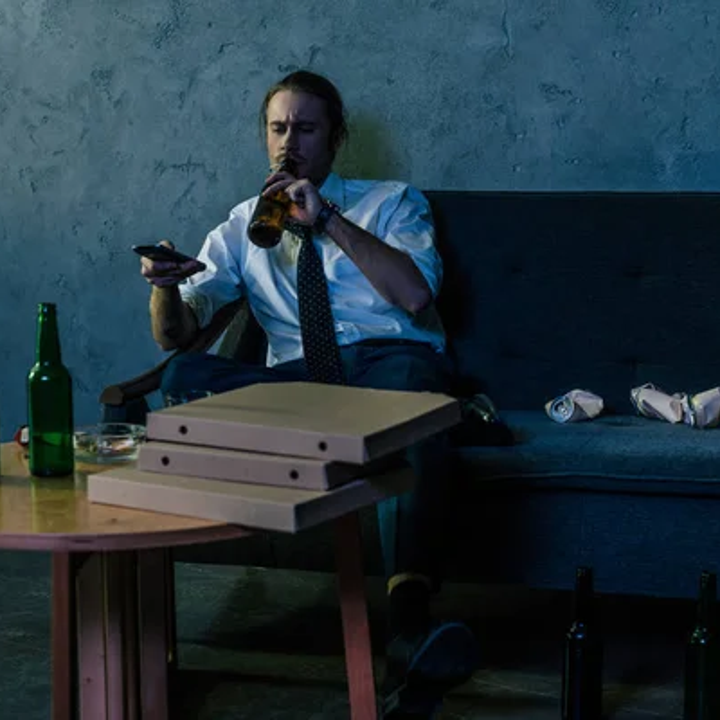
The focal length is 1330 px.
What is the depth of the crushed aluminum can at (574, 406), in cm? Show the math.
Endpoints: (545, 411), (604, 401)
True size ≈ 12.1 cm
Size in the image = √((604 - 545)² + (411 - 401)²) = 60 px
Depth = focal length × true size / size in the image = 1330 × 12.1 / 60 = 268.2 cm
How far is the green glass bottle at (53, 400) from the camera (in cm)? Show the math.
Endpoints: (48, 302), (51, 476)
True size ≈ 24.1 cm
Size in the image = √((51 - 48)² + (476 - 302)²) = 174 px
Depth = focal length × true size / size in the image = 1330 × 24.1 / 174 = 184.2 cm
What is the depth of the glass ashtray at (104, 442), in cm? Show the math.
Endpoints: (73, 438), (144, 438)
True size ≈ 10.4 cm
Size in the image = 144 - 73 = 71 px
Depth = focal length × true size / size in the image = 1330 × 10.4 / 71 = 194.8 cm
